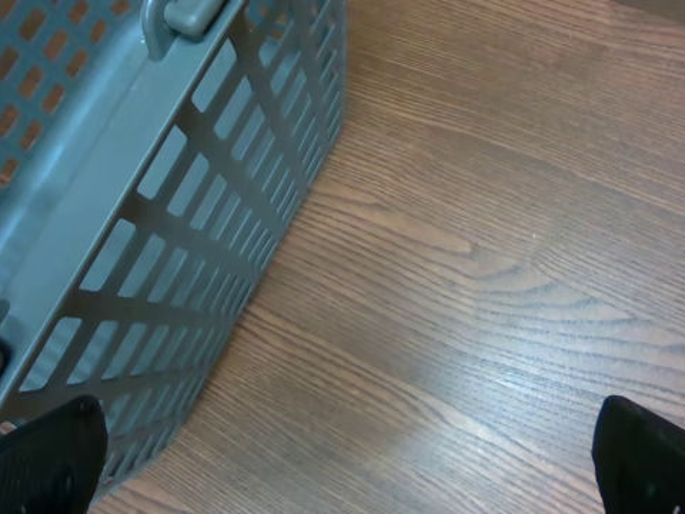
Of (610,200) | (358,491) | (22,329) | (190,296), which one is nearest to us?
(22,329)

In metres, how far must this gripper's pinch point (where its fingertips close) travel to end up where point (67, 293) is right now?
0.081

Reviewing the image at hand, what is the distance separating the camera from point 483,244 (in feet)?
1.235

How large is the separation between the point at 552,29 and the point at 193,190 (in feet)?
1.221

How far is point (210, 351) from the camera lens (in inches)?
12.83

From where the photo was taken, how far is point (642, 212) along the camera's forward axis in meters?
0.367

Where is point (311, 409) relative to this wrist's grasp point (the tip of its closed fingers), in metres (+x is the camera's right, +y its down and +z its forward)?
(-0.023, 0.086, 0.270)

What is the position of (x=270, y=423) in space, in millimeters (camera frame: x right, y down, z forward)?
(-57, 132, 366)

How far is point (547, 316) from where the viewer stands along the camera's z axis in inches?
14.13

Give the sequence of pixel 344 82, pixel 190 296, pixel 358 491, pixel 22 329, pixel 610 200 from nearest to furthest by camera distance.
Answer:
pixel 22 329 < pixel 190 296 < pixel 344 82 < pixel 358 491 < pixel 610 200

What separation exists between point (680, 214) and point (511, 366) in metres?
0.181

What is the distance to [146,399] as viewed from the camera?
0.247 meters

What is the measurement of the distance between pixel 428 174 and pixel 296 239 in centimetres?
12.5

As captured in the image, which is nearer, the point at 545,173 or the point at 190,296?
the point at 190,296

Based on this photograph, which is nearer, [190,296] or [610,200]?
[190,296]

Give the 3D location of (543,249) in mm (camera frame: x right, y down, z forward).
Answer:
(161, -6, 370)

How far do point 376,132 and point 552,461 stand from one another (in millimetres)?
297

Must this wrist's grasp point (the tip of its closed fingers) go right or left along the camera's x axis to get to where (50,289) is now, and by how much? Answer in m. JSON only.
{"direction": "left", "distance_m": 0.076}

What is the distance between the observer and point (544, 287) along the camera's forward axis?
1.193ft

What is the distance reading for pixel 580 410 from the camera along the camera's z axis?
0.341m

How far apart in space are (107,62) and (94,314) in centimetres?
33.4

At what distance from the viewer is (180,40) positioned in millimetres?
136

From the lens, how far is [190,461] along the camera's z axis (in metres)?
0.367

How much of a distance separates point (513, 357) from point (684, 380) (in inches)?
4.85

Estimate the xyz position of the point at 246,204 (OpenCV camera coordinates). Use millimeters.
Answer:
(-53, -28, 254)

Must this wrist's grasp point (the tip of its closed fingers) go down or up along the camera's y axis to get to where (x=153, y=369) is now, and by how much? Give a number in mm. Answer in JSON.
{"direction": "down", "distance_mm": 23}
